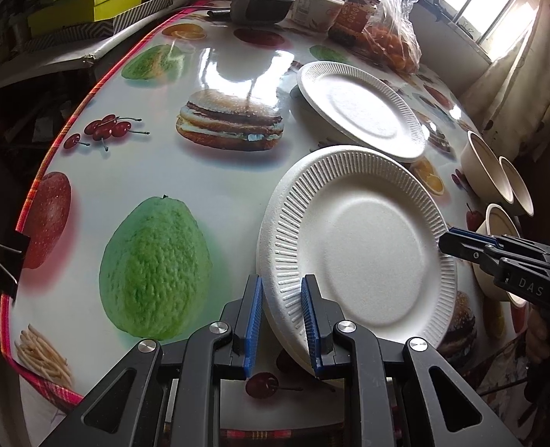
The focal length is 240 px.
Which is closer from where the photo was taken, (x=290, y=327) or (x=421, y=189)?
(x=290, y=327)

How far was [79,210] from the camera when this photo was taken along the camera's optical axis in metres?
0.125

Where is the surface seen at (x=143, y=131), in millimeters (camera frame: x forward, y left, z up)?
(163, 109, 75)

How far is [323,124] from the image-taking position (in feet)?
0.714

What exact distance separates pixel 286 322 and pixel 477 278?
0.772 ft

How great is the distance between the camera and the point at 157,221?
139 mm

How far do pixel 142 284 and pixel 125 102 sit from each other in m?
0.170

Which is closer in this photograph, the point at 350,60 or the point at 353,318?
the point at 353,318

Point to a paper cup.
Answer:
(312,9)

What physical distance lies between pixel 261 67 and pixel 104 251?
0.254 m

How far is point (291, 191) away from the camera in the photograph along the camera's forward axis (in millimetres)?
142

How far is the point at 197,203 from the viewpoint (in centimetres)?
15.2

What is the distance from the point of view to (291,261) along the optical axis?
5.20 inches

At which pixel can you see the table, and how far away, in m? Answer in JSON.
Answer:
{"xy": [203, 194], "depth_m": 0.156}

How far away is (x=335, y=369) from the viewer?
67 millimetres

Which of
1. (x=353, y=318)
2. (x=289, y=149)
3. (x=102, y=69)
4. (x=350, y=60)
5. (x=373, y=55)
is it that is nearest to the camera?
(x=353, y=318)

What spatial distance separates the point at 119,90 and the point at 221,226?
188mm

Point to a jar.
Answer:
(358,14)

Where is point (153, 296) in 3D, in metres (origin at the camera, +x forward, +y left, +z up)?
(0.121, 0.071, -0.043)

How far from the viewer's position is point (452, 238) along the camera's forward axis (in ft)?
0.513
